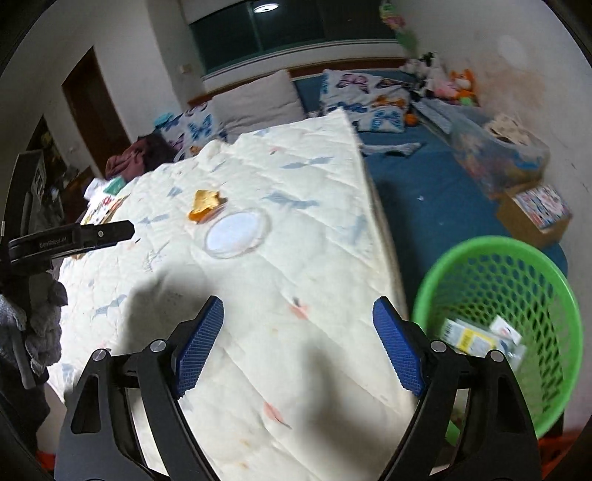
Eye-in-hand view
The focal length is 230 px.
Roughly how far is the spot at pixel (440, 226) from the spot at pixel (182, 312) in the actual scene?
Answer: About 684 mm.
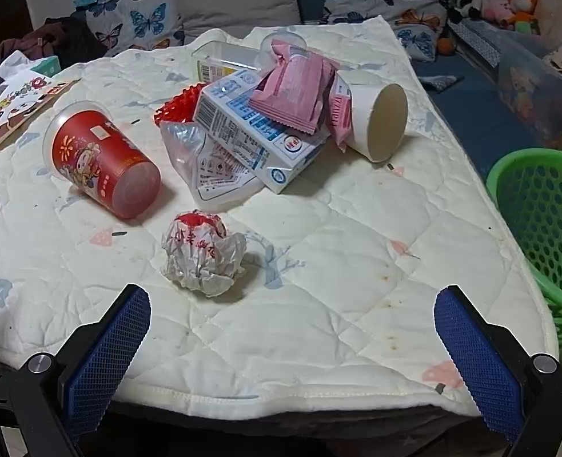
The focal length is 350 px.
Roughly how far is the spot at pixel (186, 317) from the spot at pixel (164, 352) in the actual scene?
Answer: About 29 mm.
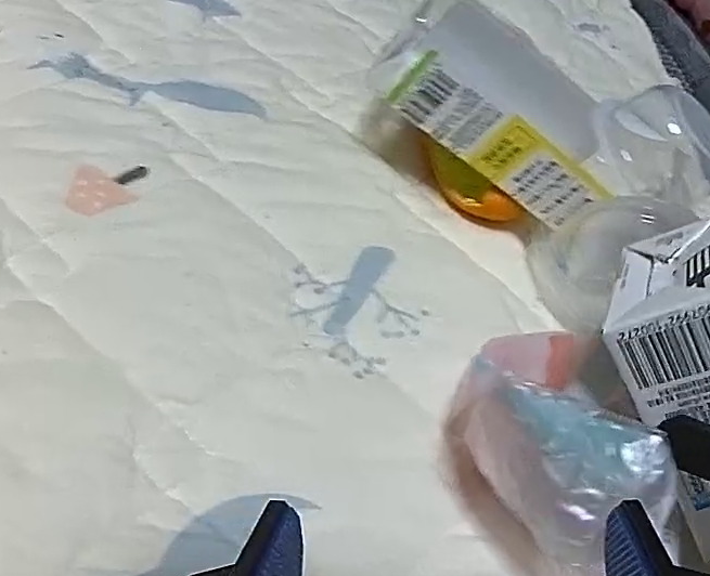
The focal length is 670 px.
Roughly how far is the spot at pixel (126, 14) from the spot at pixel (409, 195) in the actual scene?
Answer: About 165 mm.
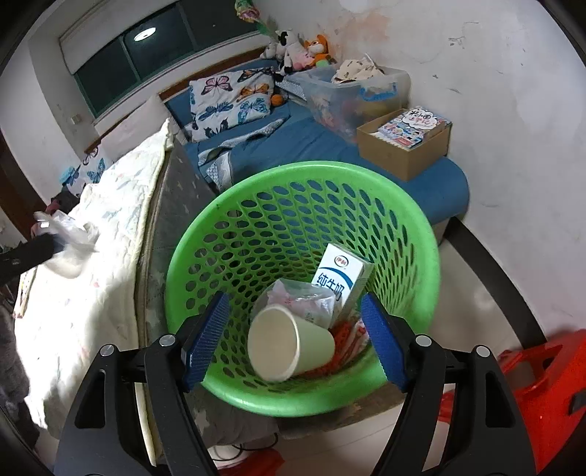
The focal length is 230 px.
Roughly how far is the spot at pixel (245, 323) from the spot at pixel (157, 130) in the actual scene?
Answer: About 1522 mm.
